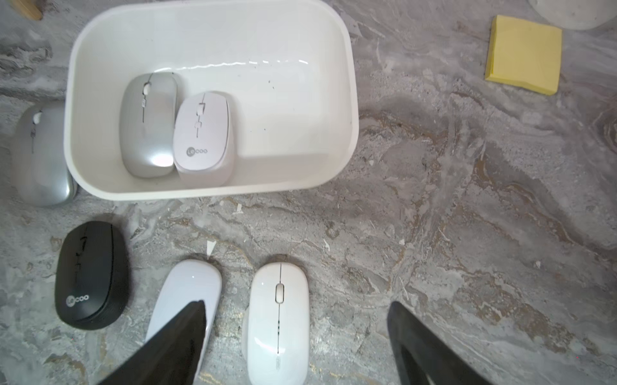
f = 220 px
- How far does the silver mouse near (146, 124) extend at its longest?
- 10.7 centimeters
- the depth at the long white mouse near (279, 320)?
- 19.8 centimeters
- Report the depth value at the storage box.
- 24.9 centimeters
